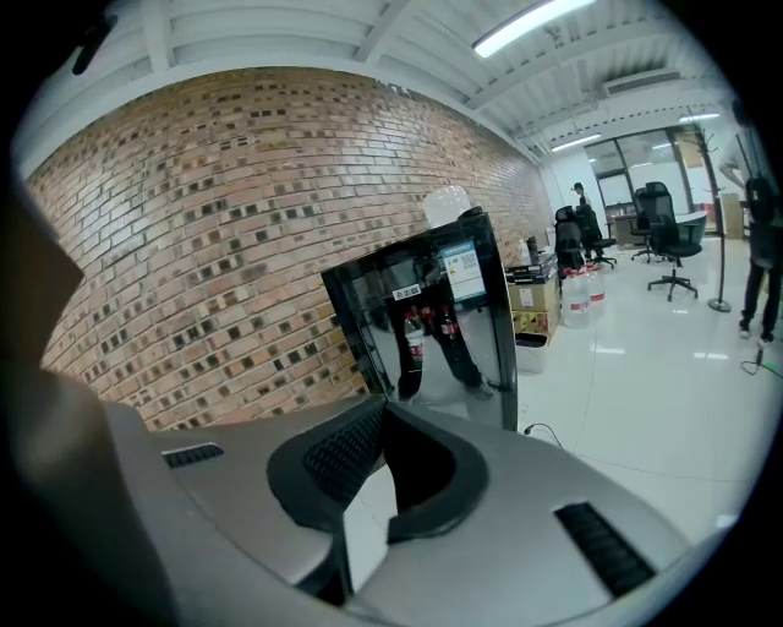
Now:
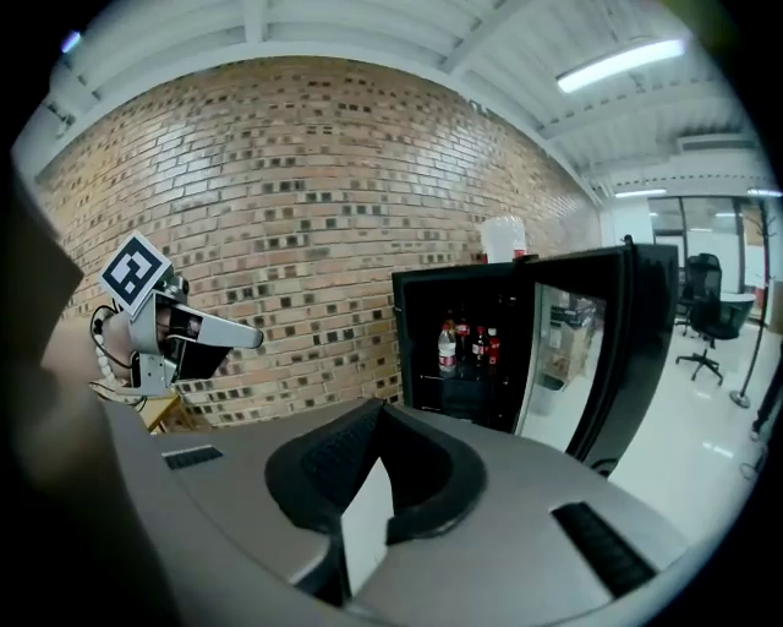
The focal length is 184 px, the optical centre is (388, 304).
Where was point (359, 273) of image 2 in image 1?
[304, 282]
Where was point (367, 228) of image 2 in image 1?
[302, 232]
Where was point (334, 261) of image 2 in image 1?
[274, 275]
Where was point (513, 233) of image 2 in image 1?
[457, 203]
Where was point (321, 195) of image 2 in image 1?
[245, 209]
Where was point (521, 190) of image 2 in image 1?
[458, 161]
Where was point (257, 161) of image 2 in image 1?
[175, 190]
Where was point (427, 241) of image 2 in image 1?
[371, 231]
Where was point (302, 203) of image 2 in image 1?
[228, 223]
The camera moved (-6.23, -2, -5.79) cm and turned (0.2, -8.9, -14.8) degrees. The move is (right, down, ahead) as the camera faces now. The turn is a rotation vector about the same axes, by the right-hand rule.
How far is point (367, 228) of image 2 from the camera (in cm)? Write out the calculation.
Match in image 1: (302, 232)
Lens distortion: too large to triangulate
Depth by eye ≈ 79.2 cm
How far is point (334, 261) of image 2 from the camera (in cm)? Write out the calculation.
Match in image 1: (274, 275)
Lens distortion: too large to triangulate
Depth by eye ≈ 75.4 cm
